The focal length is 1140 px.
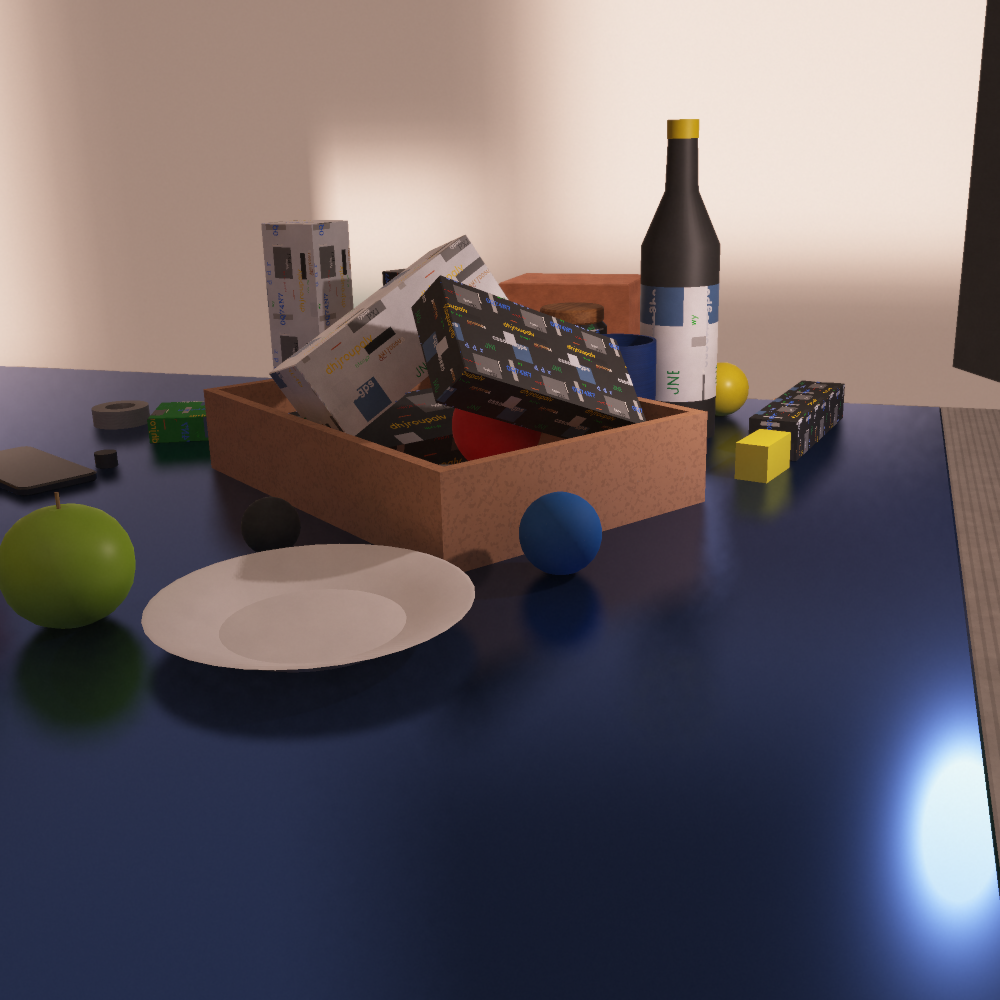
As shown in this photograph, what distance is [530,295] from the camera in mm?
3748

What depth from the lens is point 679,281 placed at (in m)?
1.07

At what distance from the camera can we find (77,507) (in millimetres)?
706

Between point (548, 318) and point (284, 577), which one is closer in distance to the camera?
point (284, 577)

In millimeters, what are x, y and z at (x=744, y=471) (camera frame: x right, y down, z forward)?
(211, -25, 985)

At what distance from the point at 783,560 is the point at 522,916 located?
1.391ft

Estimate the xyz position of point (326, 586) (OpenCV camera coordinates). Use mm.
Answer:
(-115, 57, 757)

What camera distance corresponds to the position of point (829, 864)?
0.46m

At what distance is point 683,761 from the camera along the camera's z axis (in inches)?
21.33

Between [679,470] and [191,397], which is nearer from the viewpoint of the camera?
[679,470]

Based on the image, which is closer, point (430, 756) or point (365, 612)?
point (430, 756)

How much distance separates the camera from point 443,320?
83.6 cm

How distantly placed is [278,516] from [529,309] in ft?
0.86

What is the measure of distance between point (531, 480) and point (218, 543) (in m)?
0.24

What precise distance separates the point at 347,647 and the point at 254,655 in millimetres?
53

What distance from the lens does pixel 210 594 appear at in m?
0.73

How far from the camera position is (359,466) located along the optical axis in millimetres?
844
